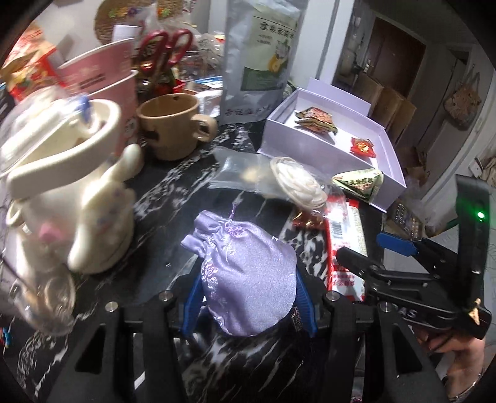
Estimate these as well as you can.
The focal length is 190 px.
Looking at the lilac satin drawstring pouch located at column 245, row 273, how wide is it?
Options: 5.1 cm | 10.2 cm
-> 5.1 cm
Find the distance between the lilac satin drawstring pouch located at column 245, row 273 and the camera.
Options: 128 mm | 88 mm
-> 88 mm
